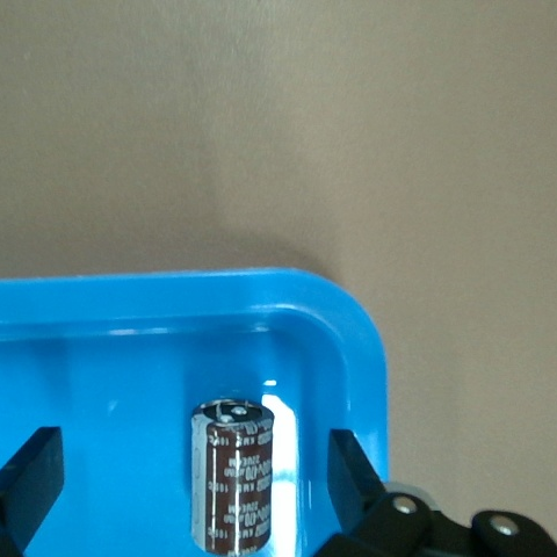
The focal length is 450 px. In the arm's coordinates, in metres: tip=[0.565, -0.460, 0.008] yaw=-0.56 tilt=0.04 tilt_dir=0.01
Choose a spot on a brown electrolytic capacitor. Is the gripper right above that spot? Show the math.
Brown electrolytic capacitor: at (233, 477)
Where the gripper would land: (196, 453)
Offset right in the image ≈ 0.013 m
Offset up in the image ≈ -0.001 m
Image right, in the arm's axes = (cos(yaw), sin(yaw)) = (cos(-0.56), sin(-0.56)) = (0.847, -0.531)
Image up, in the arm's axes = (-sin(yaw), cos(yaw)) = (0.531, 0.847)
Move = offset right × image right + offset up × image up = 0.013 × (0.847, -0.531) + (-0.001) × (0.531, 0.847) = (0.010, -0.008) m
New position = tip + move = (0.565, -0.460) + (0.010, -0.008) = (0.575, -0.468) m
Length of the move = √(0.010² + (-0.008)²) = 0.013 m
Lined up (within 0.02 m)? 0.013 < 0.02, so yes
